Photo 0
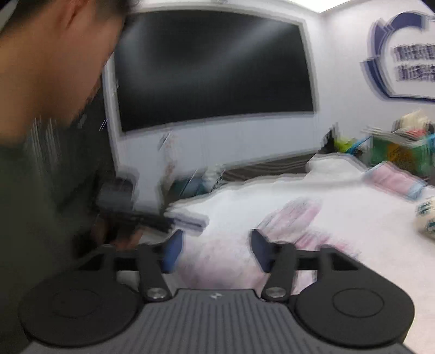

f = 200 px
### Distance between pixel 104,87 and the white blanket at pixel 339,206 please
2.10 m

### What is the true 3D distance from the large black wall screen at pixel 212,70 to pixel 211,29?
0.54 m

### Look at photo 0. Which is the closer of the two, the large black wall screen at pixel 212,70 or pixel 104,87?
Pixel 104,87

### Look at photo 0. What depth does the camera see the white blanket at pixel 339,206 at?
0.39 m

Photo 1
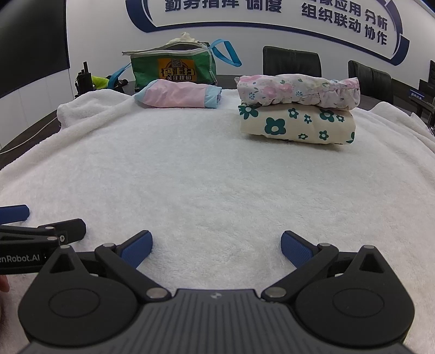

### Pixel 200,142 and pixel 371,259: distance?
0.25 m

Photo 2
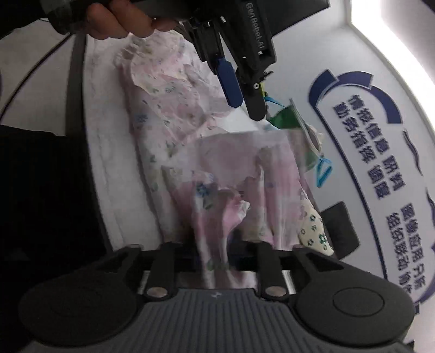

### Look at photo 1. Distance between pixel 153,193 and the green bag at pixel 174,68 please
0.52 m

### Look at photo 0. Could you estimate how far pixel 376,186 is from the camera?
0.44 m

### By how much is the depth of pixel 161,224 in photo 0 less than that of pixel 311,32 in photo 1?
1.44 m

